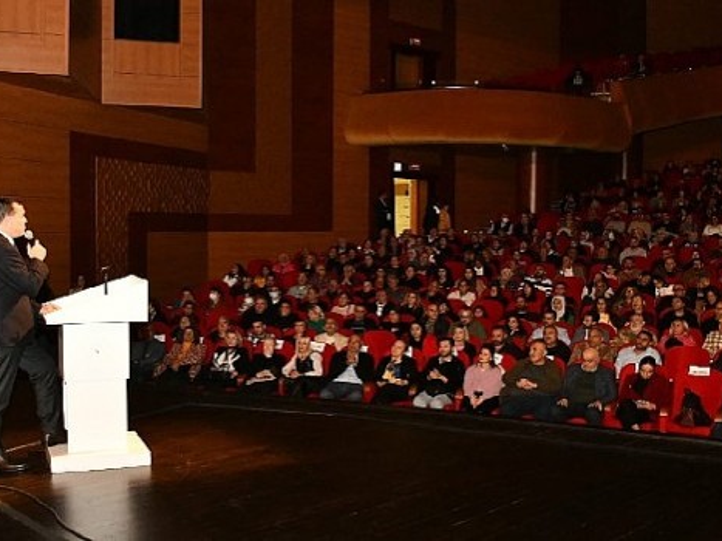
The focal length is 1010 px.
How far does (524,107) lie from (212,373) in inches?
244

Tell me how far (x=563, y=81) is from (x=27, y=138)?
6749 mm

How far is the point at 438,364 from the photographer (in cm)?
575

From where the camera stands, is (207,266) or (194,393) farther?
(207,266)

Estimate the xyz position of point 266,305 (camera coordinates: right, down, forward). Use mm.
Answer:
(-729, 269, 7764)

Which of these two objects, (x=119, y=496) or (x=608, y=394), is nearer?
(x=119, y=496)

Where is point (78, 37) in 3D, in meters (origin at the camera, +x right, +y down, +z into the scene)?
(-2.35, -1.94, 8.31)

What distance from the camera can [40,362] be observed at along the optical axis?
3.60 metres

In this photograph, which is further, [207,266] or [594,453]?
[207,266]

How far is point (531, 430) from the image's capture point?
169 inches

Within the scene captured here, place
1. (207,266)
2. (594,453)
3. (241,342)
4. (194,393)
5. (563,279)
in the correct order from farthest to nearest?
(207,266)
(563,279)
(241,342)
(194,393)
(594,453)

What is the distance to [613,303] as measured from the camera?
712 cm

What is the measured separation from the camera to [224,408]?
4831 mm

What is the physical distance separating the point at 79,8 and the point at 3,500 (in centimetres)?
610

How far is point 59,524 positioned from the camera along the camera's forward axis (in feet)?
9.45

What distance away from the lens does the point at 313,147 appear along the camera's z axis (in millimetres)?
11550

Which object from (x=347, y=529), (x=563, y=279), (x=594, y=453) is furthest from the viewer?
(x=563, y=279)

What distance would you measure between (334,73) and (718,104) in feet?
18.2

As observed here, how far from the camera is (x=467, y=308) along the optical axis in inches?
279

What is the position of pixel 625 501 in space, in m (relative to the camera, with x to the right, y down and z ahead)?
(0.83, 0.73, 3.21)

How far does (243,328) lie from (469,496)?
4.62 m

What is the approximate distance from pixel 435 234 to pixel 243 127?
7.78 ft

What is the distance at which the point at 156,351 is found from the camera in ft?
22.3
